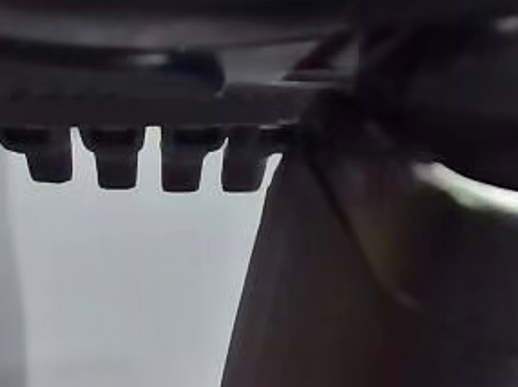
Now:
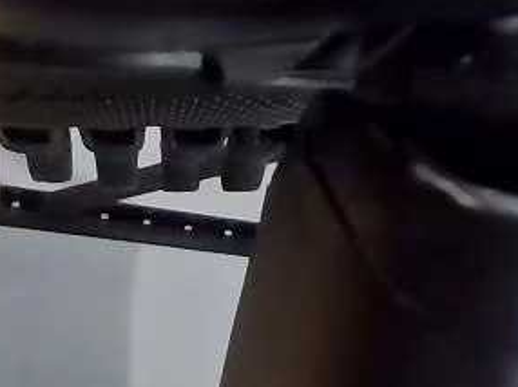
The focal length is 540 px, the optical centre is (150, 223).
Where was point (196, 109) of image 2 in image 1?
on the gripper
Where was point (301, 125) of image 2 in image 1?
on the gripper
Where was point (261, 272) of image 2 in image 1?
on the gripper
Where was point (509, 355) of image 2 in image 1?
on the gripper
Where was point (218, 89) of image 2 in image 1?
on the gripper
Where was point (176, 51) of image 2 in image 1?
on the gripper
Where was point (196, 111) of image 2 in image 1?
on the gripper
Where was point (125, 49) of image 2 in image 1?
on the gripper
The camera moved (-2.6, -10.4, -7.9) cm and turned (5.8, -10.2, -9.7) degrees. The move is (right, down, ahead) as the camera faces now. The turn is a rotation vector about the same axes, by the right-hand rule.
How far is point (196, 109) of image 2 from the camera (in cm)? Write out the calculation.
Match in image 1: it moves with the camera, so can't triangulate
Depth by eye ≈ 7.0 cm
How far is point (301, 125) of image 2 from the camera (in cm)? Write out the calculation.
Match in image 1: it moves with the camera, so can't triangulate
Depth by eye ≈ 7.0 cm
